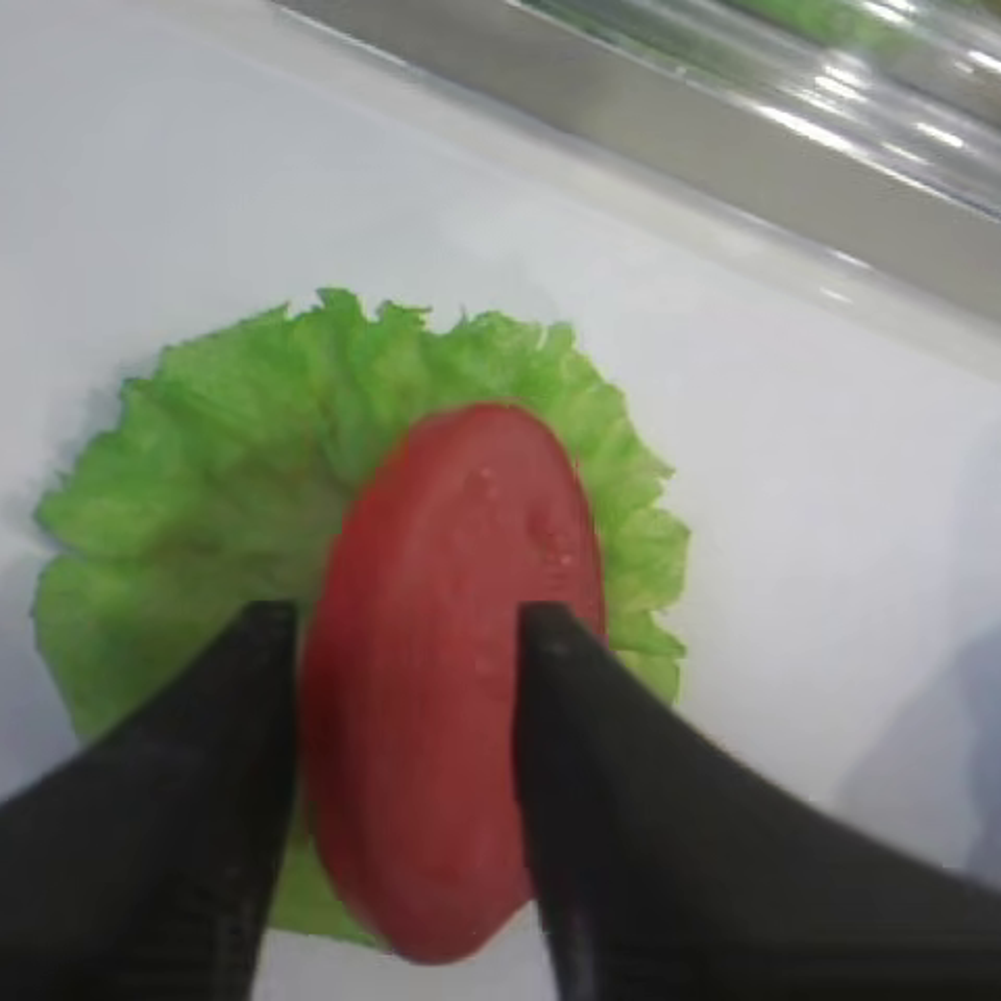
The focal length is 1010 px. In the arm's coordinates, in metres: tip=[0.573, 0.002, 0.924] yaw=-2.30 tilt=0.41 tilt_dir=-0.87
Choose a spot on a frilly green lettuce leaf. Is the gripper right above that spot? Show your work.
Frilly green lettuce leaf: at (182, 524)
Where the gripper would land: (410, 677)
Gap right in the image ≈ -0.037 m
Gap up in the image ≈ 0.017 m
Image right, in the arm's axes = (cos(yaw), sin(yaw)) = (cos(-2.30), sin(-2.30)) = (-0.666, -0.746)
Image up, in the arm's axes = (-sin(yaw), cos(yaw)) = (0.746, -0.666)
Move = gap right * image right + gap up * image up = -0.037 * (-0.666, -0.746) + 0.017 * (0.746, -0.666) = (0.037, 0.016) m
Target = tip + move = (0.573, 0.002) + (0.037, 0.016) = (0.610, 0.018) m
Distance to move = sqrt(0.037^2 + 0.016^2) = 0.040 m
Lined up (within 0.02 m)? 0.040 >= 0.02, so no
